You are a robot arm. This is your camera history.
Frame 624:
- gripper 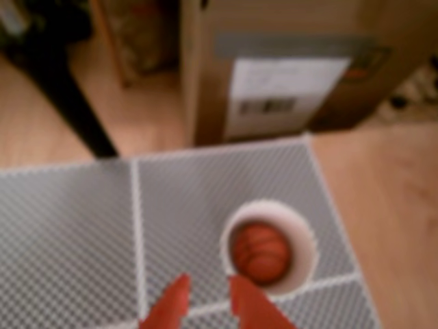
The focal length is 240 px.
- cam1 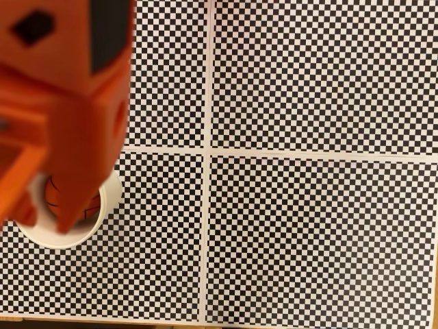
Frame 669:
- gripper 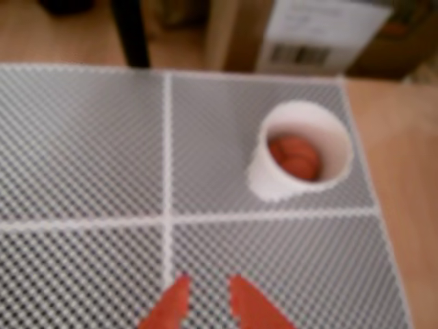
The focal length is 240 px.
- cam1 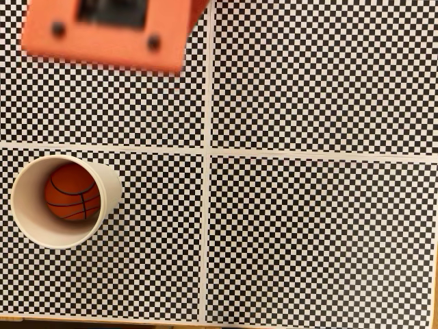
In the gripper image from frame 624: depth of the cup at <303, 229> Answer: 23.9 centimetres
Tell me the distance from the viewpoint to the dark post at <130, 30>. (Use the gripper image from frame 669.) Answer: 27.9 centimetres
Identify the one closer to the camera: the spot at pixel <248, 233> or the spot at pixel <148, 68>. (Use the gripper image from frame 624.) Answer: The spot at pixel <248, 233>
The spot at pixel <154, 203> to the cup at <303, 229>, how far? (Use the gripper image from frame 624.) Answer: 18.9 centimetres
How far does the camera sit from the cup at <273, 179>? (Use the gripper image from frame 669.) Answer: 22.5 centimetres
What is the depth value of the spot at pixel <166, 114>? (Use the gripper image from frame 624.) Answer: 91.4 centimetres
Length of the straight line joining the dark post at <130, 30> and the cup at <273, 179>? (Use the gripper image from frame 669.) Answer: 23.7 centimetres
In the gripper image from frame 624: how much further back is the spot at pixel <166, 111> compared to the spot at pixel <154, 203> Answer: 60.1 centimetres
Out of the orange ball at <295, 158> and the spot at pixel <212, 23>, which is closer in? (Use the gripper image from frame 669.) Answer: The orange ball at <295, 158>
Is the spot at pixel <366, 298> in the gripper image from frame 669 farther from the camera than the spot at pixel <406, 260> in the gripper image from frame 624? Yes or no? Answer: No
